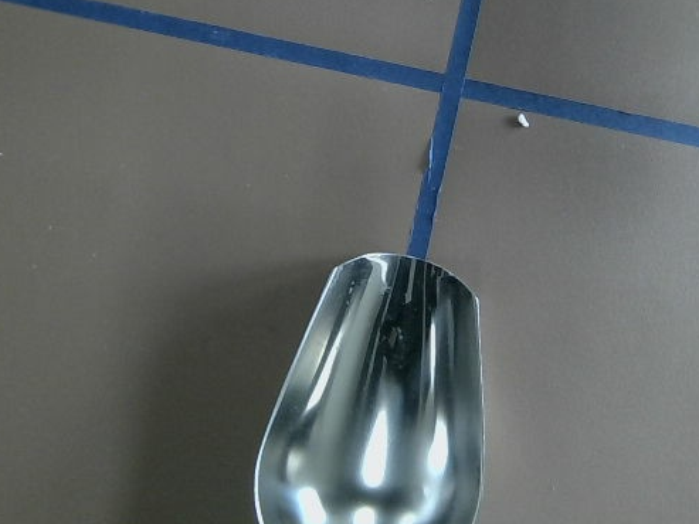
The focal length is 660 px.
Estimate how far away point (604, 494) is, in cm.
32.2
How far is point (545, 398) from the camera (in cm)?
32.5
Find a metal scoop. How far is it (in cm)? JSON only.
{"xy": [370, 469], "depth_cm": 29.7}
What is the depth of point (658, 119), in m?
0.334
